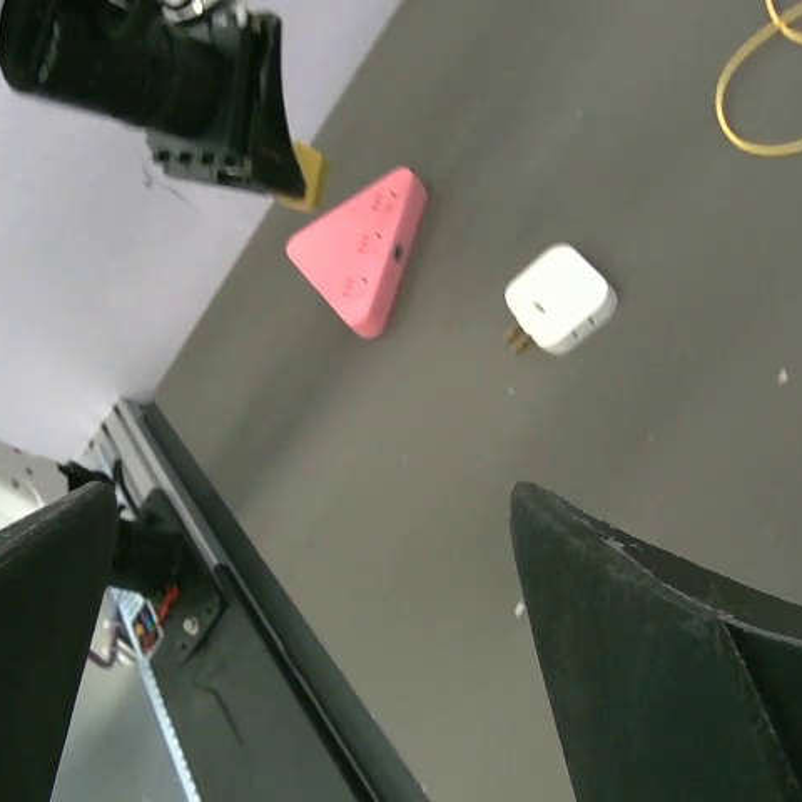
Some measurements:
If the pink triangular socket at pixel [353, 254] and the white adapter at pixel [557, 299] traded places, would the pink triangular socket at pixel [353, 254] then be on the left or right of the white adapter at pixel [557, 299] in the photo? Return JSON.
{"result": "right"}

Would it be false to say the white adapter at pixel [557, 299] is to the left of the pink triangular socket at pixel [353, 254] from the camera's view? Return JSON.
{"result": "yes"}

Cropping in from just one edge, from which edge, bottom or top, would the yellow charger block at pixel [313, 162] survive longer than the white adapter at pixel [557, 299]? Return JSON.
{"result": "bottom"}

